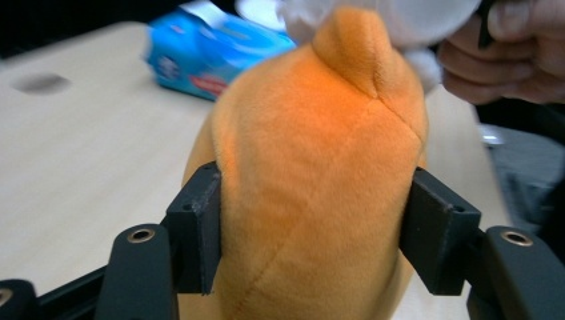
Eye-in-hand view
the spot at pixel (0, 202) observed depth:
0.22 metres
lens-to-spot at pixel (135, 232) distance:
0.07 metres
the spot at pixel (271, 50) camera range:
0.33 metres
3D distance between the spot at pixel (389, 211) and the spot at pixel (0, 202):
0.28 metres
